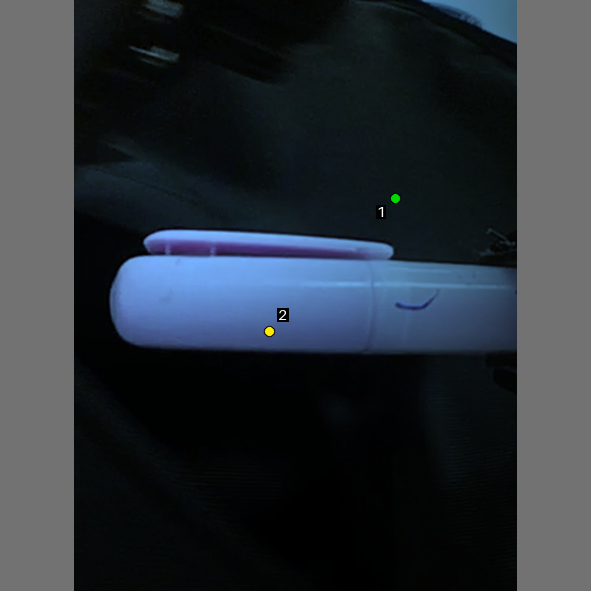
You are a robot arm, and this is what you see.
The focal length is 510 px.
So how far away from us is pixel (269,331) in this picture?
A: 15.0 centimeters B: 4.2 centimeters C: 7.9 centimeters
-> C: 7.9 centimeters
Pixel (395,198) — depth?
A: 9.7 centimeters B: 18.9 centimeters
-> B: 18.9 centimeters
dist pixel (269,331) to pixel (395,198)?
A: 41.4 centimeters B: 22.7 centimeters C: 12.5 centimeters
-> C: 12.5 centimeters
